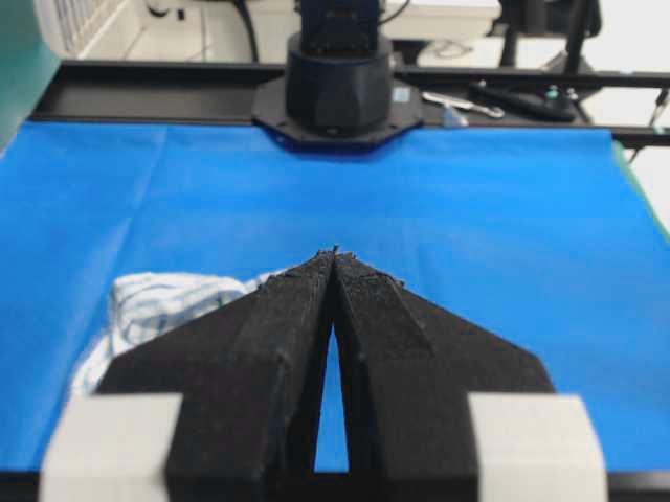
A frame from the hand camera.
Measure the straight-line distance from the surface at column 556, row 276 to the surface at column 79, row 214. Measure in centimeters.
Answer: 45.2
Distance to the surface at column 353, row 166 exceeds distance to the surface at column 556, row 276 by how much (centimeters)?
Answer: 15.1
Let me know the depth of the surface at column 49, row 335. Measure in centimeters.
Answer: 51.8
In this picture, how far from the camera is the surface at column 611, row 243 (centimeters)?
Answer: 62.3
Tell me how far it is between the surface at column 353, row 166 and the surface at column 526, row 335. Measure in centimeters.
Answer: 64.0
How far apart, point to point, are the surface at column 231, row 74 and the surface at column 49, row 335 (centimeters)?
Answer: 52.8
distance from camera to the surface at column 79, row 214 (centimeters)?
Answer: 65.1
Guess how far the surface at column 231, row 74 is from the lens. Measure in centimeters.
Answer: 93.6
